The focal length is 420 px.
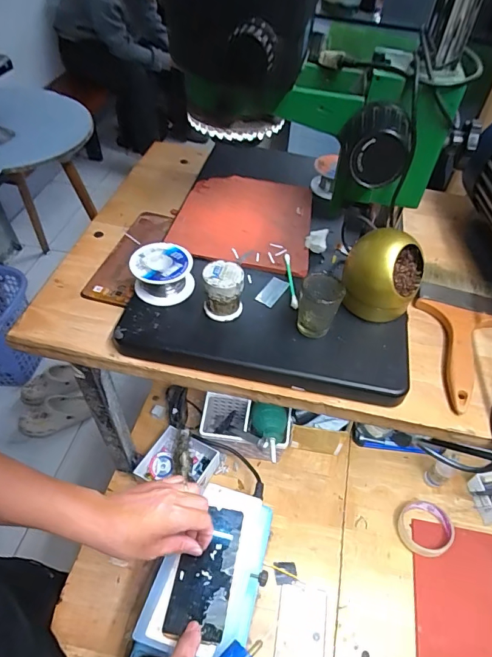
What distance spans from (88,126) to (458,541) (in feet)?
5.306

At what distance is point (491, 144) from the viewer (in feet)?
1.567

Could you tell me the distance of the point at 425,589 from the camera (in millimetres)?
585

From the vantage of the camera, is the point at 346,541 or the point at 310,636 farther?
the point at 346,541

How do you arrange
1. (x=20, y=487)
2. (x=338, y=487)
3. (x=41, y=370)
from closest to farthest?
1. (x=20, y=487)
2. (x=338, y=487)
3. (x=41, y=370)

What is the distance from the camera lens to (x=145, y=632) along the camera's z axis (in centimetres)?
44.2

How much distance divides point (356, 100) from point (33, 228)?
202.9 centimetres

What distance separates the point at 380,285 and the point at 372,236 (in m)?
0.046

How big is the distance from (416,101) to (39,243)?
2090 mm

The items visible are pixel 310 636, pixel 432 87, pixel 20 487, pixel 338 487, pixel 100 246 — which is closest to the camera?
pixel 432 87

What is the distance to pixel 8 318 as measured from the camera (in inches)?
58.95

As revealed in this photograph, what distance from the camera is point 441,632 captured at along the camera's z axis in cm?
54.6

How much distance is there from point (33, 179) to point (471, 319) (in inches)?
88.97

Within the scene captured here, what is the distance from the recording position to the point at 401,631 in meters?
0.551

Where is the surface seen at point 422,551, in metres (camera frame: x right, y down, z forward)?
(0.278, 0.351, 0.610)

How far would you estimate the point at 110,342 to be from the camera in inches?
15.12

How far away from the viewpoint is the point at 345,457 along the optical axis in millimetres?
738

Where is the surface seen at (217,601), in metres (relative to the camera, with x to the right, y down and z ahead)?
(-0.034, 0.324, 0.463)

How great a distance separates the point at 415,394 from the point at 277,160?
400 millimetres

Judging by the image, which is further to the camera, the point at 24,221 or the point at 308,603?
the point at 24,221

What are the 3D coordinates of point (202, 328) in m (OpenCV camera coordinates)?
(-0.039, 0.002, 0.383)

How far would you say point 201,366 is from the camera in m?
0.367
